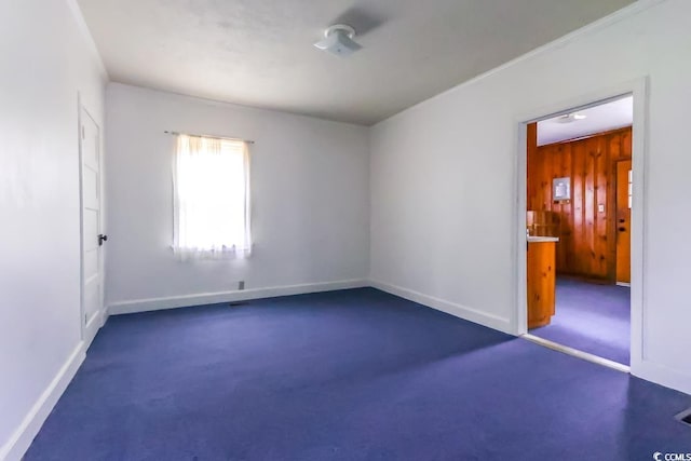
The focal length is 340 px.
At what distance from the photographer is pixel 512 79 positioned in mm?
3328

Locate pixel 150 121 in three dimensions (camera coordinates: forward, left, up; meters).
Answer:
(4.16, 2.37, 1.33)

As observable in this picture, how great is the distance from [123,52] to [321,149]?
9.02ft

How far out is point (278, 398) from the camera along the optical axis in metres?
2.17

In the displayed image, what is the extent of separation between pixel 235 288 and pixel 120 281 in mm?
1346

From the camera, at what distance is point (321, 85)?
3.93 m

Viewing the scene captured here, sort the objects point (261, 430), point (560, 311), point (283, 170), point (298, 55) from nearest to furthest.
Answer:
point (261, 430)
point (298, 55)
point (560, 311)
point (283, 170)

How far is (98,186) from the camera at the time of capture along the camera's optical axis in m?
3.54

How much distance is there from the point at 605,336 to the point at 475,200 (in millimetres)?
1783

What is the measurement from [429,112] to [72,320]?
13.8 ft

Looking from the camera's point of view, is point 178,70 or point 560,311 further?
point 560,311

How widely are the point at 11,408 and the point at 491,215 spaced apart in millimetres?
3767

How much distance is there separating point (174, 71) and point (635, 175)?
4.20 meters

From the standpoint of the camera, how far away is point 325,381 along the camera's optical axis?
2404 mm

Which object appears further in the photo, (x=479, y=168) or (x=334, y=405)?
(x=479, y=168)

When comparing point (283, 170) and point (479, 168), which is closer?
point (479, 168)

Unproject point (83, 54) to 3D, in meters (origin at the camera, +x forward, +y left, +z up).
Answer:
(2.85, 2.18, 1.47)

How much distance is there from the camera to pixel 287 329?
3.55m

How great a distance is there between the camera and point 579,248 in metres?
6.64

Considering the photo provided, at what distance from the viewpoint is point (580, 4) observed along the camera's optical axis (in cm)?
242

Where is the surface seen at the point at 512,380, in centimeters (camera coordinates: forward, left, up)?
(241, -118, -106)

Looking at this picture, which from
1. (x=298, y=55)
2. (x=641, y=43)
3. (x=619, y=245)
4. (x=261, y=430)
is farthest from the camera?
(x=619, y=245)

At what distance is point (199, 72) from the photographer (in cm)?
358
